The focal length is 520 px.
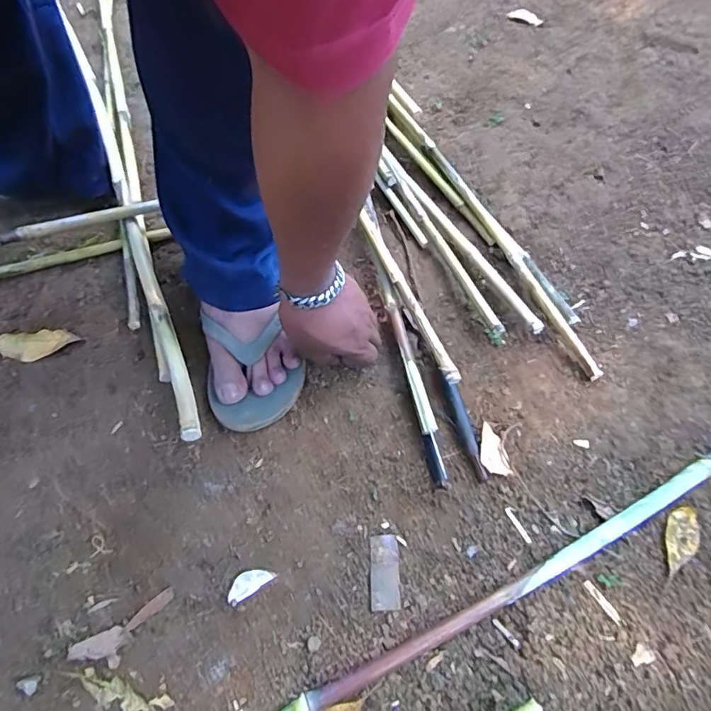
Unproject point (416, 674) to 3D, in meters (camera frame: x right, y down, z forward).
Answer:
(0.052, 0.274, 0.445)

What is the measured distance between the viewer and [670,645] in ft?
1.497

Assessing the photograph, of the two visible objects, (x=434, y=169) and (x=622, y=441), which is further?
(x=434, y=169)

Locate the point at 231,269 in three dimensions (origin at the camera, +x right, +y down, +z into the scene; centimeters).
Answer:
(-12.9, -8.9, 53.7)

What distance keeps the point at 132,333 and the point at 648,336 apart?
596mm

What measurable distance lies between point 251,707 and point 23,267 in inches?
21.95

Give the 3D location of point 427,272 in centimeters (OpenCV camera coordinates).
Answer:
(9.1, -10.6, 65.8)

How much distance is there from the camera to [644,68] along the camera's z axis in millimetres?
879

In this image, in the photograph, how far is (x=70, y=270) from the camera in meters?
0.649

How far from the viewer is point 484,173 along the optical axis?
2.464 feet

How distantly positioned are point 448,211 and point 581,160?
0.820 ft

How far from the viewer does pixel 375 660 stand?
44.6 centimetres

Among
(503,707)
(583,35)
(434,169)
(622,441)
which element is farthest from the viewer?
(583,35)

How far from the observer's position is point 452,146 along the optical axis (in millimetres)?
784

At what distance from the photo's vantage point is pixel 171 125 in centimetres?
46.2

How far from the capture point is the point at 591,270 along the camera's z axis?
0.664 m

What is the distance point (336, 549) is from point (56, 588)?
0.262m

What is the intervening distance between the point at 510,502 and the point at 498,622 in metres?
0.111

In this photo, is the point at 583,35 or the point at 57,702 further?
the point at 583,35

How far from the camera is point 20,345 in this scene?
22.98 inches

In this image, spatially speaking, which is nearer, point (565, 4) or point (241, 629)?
point (241, 629)

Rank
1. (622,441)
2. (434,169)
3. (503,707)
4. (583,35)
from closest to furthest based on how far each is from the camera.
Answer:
(503,707), (622,441), (434,169), (583,35)

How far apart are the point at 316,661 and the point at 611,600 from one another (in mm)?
273
